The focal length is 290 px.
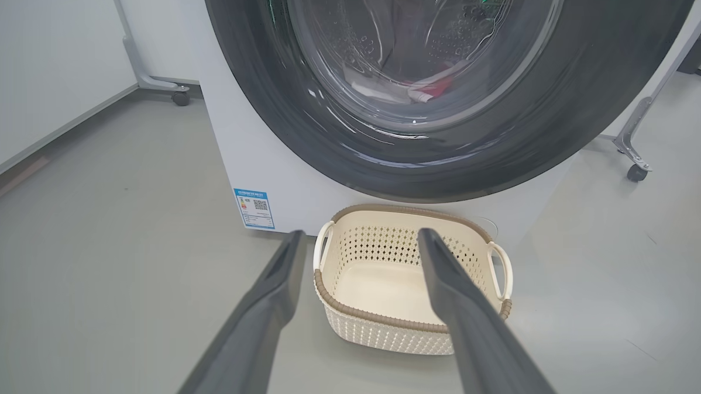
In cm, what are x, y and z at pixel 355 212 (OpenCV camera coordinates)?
(1.1, 3.0, 53.1)

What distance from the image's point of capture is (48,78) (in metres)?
0.805

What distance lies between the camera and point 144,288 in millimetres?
545

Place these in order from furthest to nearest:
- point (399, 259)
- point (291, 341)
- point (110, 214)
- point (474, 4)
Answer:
1. point (110, 214)
2. point (399, 259)
3. point (291, 341)
4. point (474, 4)

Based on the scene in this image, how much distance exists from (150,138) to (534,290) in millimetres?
1189

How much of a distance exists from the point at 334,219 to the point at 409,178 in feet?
0.500

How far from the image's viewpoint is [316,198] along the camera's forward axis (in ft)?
1.812

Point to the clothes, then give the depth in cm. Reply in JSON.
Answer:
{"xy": [430, 92], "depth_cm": 43.2}

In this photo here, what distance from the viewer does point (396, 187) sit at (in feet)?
1.377

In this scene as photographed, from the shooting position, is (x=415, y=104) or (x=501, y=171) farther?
(x=415, y=104)

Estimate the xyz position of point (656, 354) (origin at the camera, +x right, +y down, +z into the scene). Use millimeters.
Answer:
(581, 298, 482)

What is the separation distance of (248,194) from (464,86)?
0.425 meters

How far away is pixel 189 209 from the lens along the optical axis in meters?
0.716

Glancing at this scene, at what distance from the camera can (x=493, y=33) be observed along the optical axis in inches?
14.75

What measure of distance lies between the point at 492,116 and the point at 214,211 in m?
0.643

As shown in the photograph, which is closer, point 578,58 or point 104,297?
point 578,58

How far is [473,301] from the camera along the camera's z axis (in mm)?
71

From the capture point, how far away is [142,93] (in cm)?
122.1
